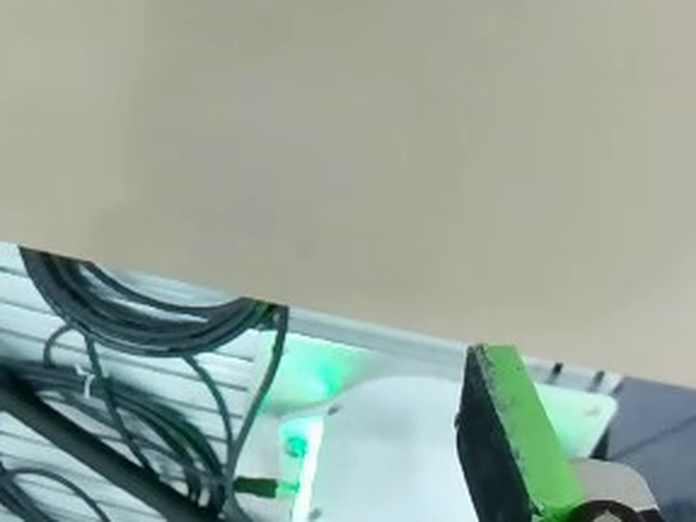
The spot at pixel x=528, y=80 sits 29.3 centimetres from the camera.
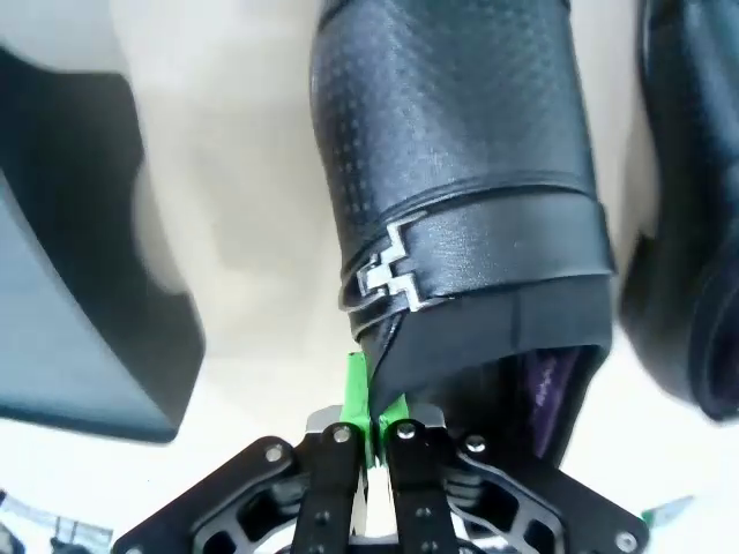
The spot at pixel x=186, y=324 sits 21.8 centimetres from the camera.
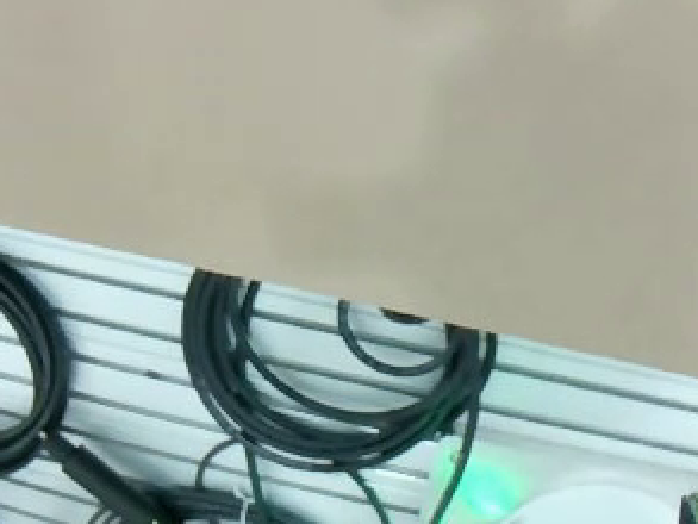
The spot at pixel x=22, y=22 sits 31.7 centimetres from the camera.
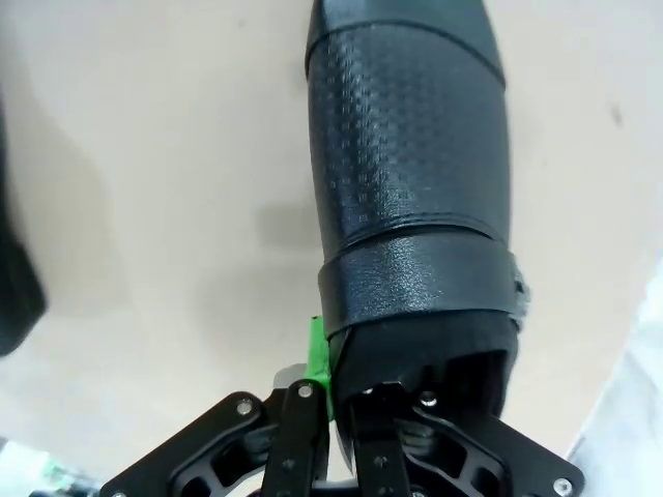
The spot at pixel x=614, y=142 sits 19.0 centimetres from the camera.
